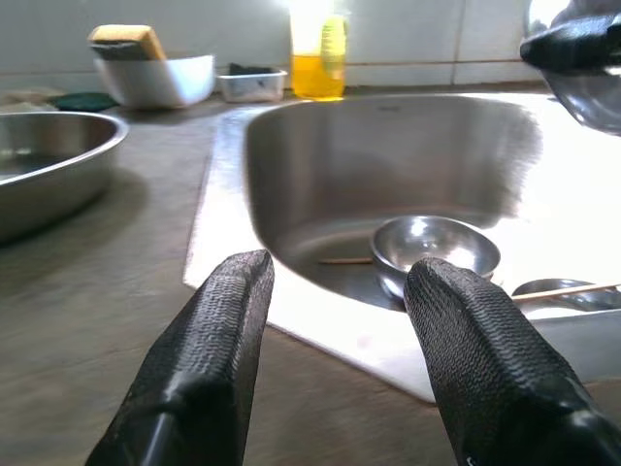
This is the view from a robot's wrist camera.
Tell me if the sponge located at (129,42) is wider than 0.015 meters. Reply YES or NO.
YES.
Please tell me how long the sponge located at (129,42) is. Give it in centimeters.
7.4 centimeters.
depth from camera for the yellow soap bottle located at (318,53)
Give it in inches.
19.1 inches.
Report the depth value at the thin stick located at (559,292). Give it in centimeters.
42.5 centimeters.
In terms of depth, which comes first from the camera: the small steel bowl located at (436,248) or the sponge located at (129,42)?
The sponge.
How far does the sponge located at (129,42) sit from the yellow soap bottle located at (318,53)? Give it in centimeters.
21.4 centimeters.
